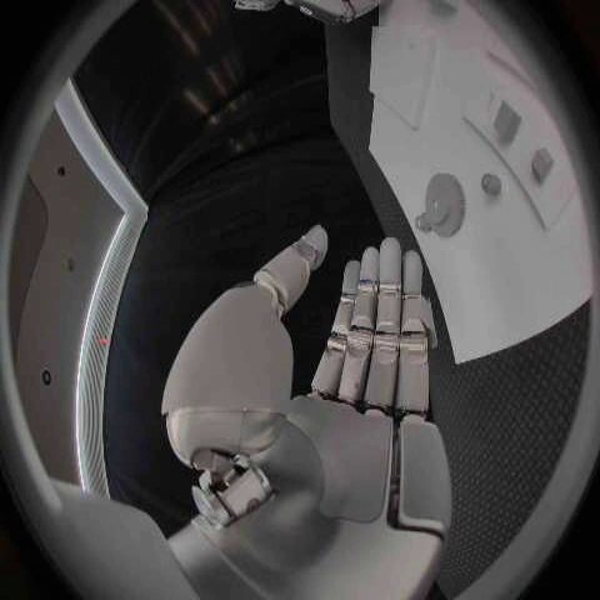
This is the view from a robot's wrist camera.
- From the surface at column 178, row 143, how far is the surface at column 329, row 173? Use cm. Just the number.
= 118.4
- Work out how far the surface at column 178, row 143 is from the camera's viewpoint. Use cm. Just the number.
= 88.7
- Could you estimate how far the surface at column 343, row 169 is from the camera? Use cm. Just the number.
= 91.8
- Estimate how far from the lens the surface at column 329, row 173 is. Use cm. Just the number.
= 91.9
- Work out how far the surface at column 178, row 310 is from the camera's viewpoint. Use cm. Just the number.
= 79.5
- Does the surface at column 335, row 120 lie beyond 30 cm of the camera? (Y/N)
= Y
